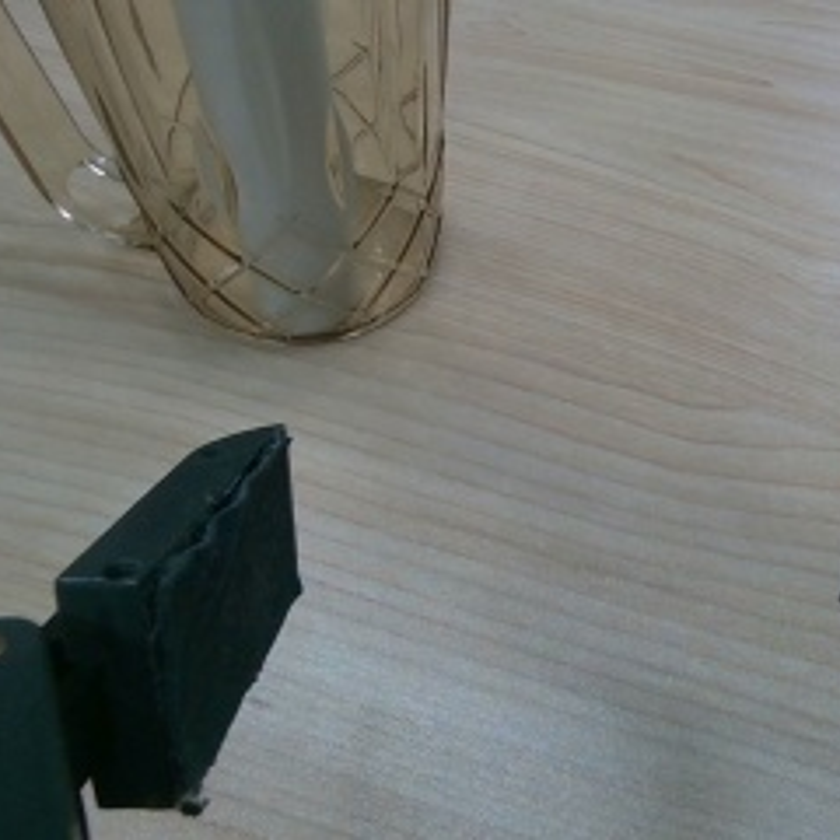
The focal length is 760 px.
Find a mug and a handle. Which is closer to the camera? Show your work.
Mug: pixel (267, 99), depth ≈ 13.9 cm
Handle: pixel (57, 134), depth ≈ 18.1 cm
Comparison: 13.9 < 18.1
Answer: mug
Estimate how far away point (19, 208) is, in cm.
20.8
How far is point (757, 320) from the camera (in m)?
0.197
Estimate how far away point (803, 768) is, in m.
0.132
